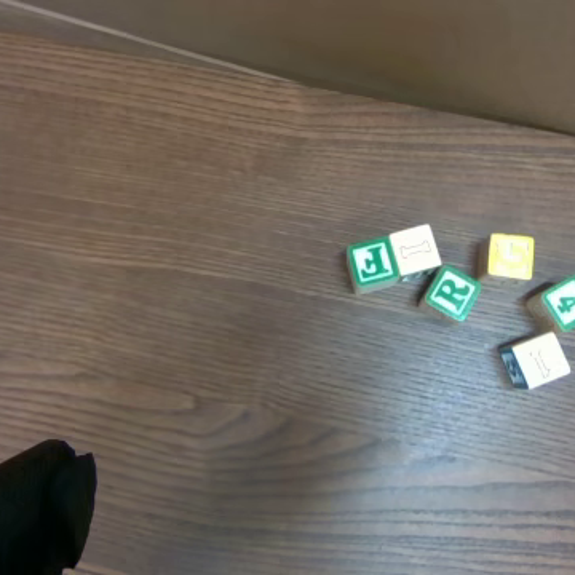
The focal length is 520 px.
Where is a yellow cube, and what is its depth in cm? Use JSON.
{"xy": [507, 253], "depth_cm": 35.6}
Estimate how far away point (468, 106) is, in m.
0.41
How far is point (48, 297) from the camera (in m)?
0.39
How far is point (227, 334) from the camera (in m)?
0.38
